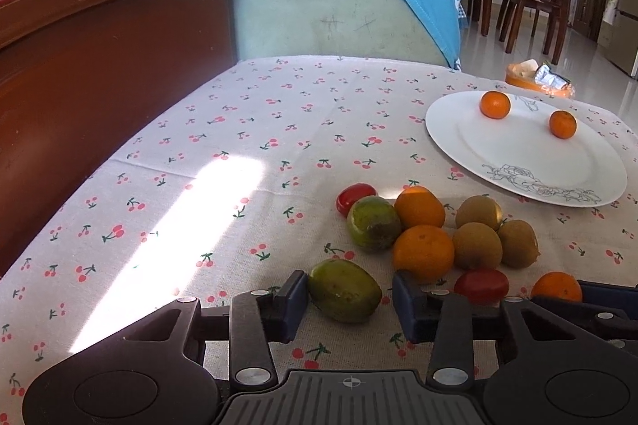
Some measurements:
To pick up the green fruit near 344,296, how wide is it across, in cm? roughly 3.5 centimetres
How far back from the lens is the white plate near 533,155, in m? roughly 0.275 metres
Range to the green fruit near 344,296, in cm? roughly 14.7 centimetres
